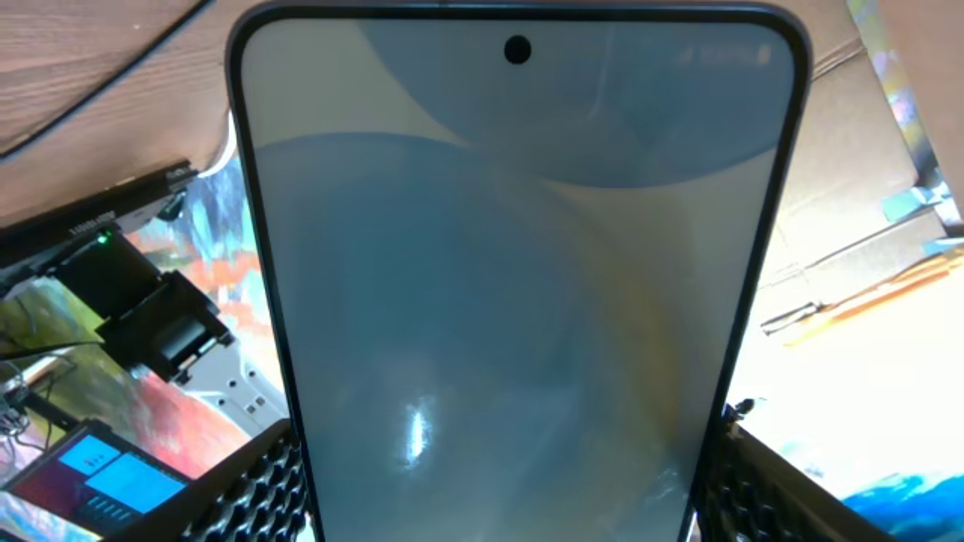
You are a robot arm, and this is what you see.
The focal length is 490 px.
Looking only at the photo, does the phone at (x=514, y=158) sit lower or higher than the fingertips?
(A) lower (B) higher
B
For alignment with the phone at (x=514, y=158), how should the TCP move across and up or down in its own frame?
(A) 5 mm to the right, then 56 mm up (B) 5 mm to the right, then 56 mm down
A
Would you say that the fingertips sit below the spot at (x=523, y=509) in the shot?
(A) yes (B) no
B
